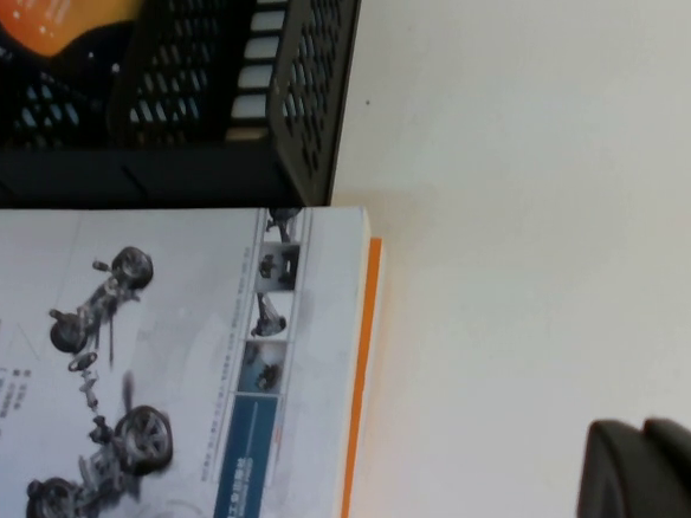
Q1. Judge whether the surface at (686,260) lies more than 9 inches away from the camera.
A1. yes

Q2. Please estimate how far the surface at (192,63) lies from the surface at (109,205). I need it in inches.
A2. Approximately 4.5 inches.

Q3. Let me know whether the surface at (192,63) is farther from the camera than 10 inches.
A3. yes

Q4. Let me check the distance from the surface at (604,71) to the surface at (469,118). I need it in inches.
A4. It's about 3.2 inches.

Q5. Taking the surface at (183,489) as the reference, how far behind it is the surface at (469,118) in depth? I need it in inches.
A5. I'd say 4.7 inches.

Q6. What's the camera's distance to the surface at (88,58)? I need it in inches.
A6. Its depth is about 16.8 inches.

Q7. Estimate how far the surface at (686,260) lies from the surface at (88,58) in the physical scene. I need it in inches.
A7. The distance is about 13.7 inches.

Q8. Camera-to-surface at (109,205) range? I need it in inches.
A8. The depth is 15.4 inches.

